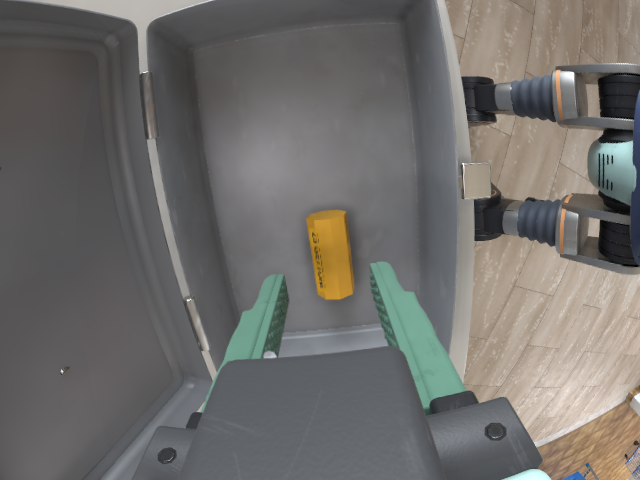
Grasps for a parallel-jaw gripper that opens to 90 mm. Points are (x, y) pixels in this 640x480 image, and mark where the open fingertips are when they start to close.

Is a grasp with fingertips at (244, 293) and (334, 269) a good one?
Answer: No

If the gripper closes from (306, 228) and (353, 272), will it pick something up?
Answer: No

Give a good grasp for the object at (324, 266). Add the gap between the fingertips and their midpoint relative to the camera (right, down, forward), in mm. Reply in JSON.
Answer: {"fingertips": [[297, 255], [363, 246]], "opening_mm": 47, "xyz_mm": [8, 8, 218]}

